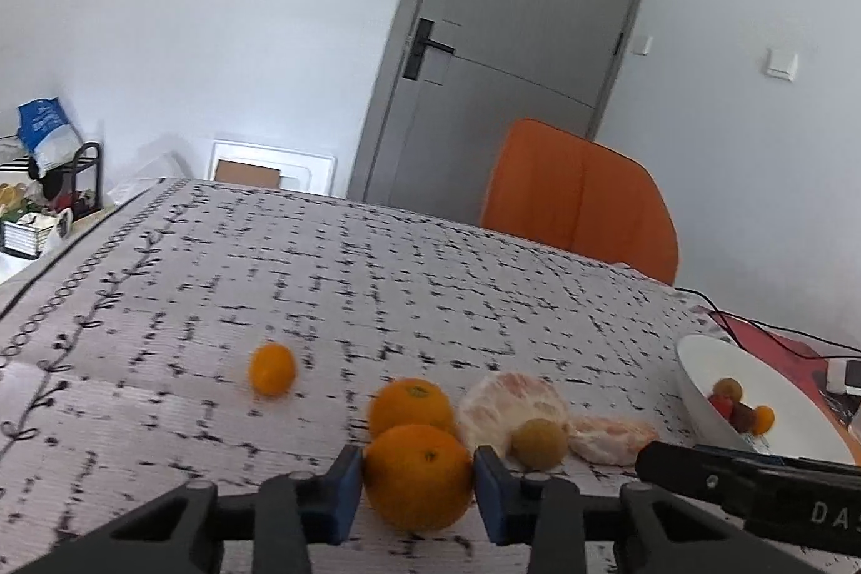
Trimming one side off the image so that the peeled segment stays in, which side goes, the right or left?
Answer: left
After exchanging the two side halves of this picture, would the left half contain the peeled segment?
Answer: yes
